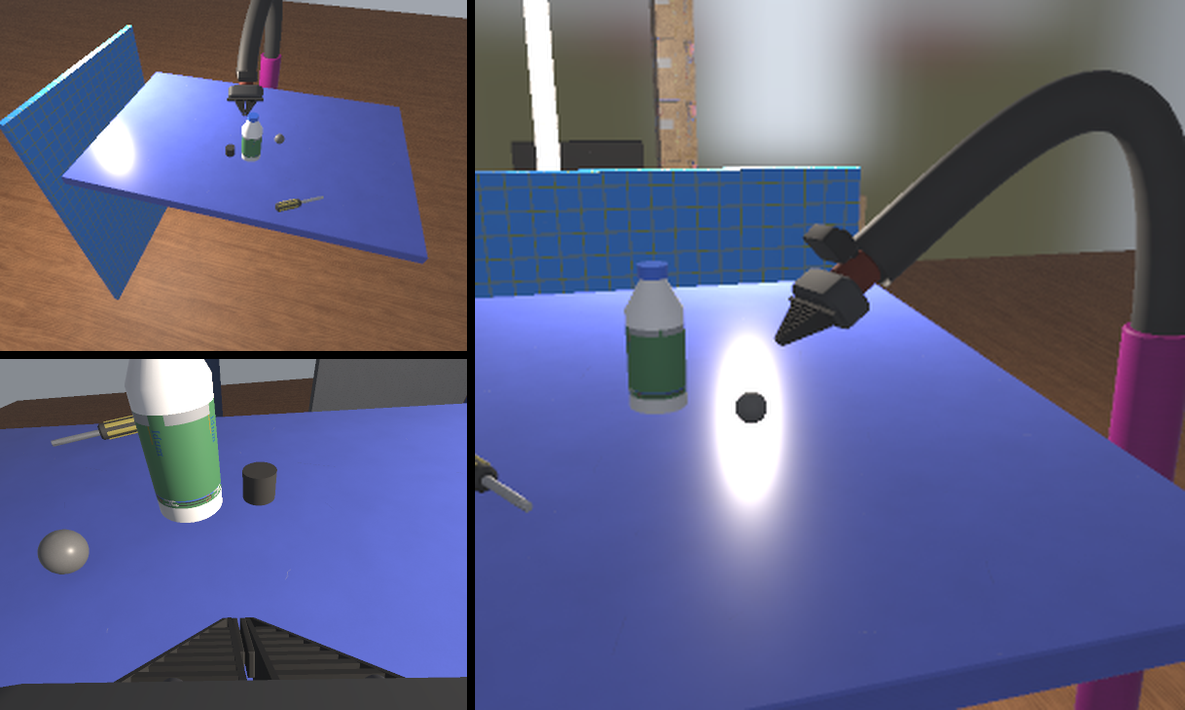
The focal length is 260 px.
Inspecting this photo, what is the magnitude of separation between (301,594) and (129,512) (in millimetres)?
165

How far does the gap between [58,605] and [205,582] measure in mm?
98

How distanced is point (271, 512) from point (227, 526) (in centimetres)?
4.1

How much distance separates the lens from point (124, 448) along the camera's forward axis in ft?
1.113

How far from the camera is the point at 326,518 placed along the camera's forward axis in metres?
0.213

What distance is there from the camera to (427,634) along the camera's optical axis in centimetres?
14.2

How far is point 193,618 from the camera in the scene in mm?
151

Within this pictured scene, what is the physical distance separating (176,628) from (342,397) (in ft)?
5.489

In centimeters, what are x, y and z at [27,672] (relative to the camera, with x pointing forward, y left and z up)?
(12.8, 11.1, -7.4)

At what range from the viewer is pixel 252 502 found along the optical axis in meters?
0.228

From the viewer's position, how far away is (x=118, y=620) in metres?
0.150

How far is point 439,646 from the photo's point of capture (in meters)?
0.137

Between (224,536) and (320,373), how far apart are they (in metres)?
1.539

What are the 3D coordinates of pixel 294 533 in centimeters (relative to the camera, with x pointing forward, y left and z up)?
(20.1, -4.5, 0.0)

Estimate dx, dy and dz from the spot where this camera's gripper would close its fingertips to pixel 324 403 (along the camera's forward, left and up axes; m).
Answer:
(1.392, -0.502, 0.774)

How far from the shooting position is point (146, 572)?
177 millimetres

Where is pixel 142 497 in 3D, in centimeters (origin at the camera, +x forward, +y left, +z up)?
(24.8, 9.1, 3.7)

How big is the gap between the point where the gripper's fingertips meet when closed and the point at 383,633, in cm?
8.7

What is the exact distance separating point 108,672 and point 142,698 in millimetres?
121

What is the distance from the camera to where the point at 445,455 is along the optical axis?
276 millimetres

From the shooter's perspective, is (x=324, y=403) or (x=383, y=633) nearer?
(x=383, y=633)
